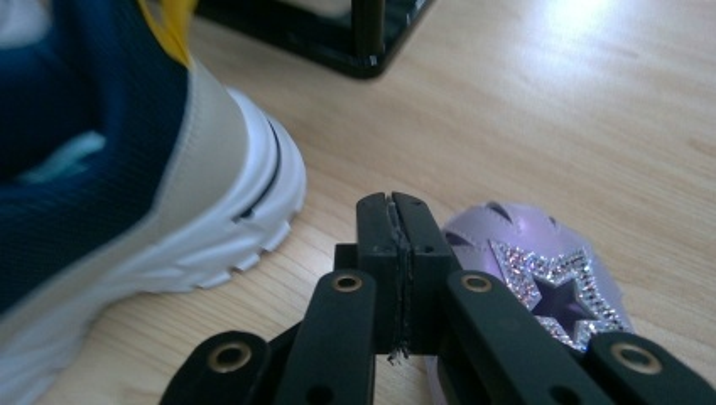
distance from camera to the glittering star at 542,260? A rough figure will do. 12 centimeters
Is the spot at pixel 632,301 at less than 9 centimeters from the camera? No
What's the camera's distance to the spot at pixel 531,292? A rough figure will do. 10 centimeters
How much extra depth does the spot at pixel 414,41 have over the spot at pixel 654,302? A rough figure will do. 7 centimeters
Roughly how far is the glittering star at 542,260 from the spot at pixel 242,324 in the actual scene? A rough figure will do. 12 centimeters
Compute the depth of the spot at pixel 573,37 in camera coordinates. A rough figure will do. 23 centimeters
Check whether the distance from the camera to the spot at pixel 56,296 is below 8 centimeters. No
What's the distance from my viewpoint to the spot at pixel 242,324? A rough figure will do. 15 centimeters
